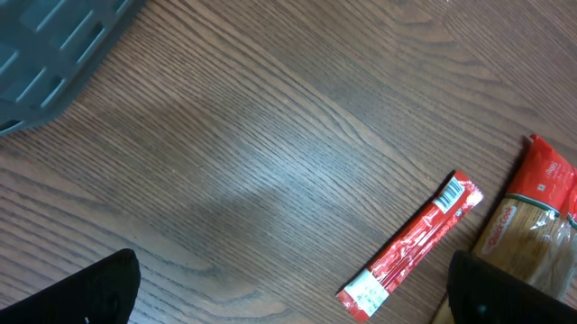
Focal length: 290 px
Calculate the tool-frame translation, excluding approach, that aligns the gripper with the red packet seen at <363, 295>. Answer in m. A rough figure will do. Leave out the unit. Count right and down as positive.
[+0.06, +0.13]
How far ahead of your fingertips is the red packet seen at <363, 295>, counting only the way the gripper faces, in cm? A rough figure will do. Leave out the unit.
9
